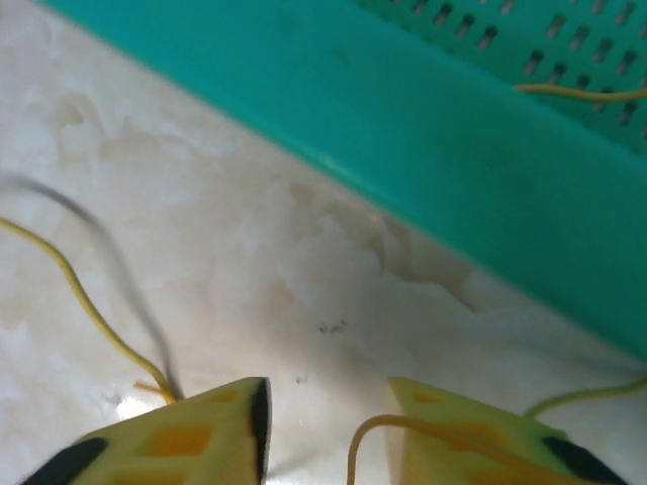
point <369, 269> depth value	14.1 centimeters.
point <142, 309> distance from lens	14.6 centimeters.
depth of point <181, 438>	7.2 centimeters.
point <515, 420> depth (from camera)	7.0 centimeters.
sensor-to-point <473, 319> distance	13.7 centimeters.
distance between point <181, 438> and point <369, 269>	8.5 centimeters.
